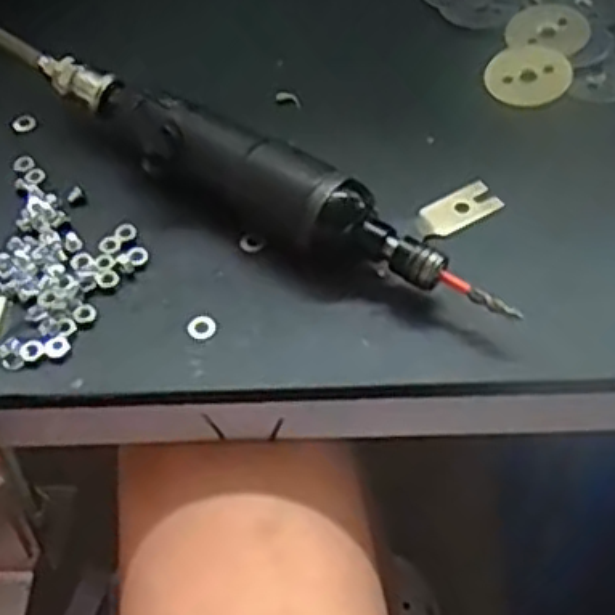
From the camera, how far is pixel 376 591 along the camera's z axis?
42.5cm

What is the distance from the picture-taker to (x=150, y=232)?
454 mm

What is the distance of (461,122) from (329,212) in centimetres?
12.3

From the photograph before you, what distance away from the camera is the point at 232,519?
41.0 centimetres

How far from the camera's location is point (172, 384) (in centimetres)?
39.8

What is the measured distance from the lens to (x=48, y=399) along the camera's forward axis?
1.330 feet

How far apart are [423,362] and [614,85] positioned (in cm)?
21.6

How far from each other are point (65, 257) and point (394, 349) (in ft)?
0.532

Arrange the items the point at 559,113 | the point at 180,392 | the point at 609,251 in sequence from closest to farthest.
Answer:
1. the point at 180,392
2. the point at 609,251
3. the point at 559,113

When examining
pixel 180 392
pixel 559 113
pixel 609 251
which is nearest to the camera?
pixel 180 392

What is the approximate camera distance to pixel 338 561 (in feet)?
1.359

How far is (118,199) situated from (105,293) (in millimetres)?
58

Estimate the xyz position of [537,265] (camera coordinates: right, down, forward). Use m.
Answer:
(0.108, -0.020, 0.432)

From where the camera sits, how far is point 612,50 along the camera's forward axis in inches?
20.29

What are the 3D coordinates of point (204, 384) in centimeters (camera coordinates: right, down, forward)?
(-4.4, 3.3, 39.8)

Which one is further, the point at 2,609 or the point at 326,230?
the point at 2,609

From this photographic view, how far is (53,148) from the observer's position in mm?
492

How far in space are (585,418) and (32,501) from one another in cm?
30.2

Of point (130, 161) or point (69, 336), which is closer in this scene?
point (69, 336)

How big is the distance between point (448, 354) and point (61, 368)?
170 millimetres

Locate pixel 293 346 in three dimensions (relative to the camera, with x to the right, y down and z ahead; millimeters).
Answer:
(-6, 17, 407)

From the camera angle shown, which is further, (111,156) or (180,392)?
(111,156)

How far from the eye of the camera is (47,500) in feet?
1.718
